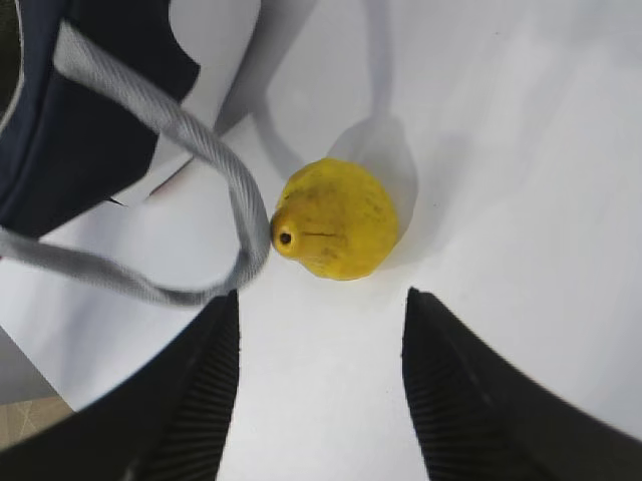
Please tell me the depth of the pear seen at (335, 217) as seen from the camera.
26 cm
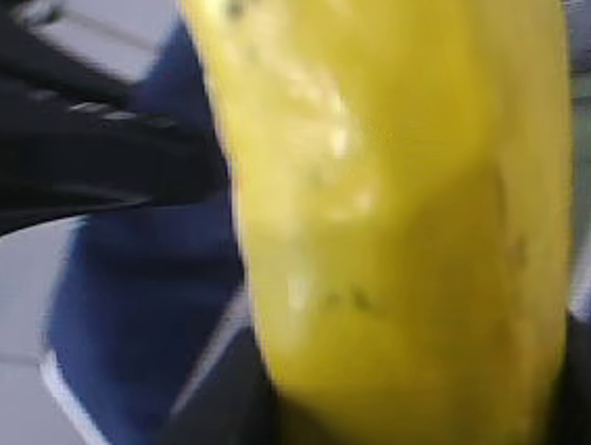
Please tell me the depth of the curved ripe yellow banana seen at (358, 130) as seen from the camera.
8 cm
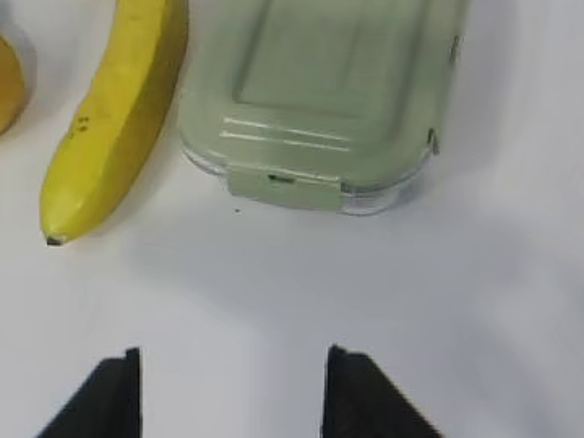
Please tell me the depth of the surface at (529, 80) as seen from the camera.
38 cm
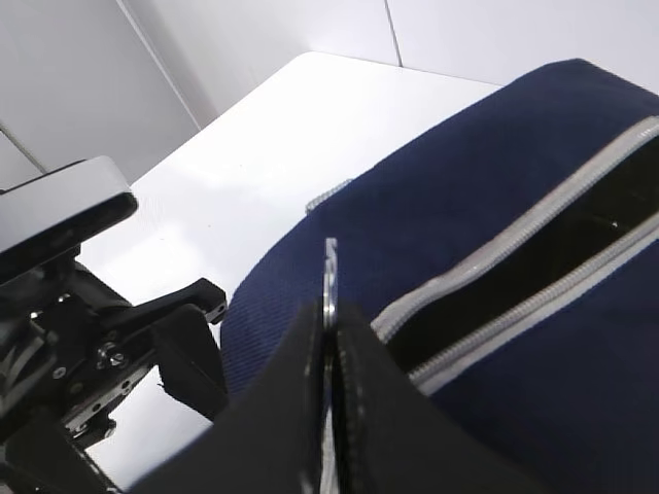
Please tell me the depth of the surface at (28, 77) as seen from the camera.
117 cm
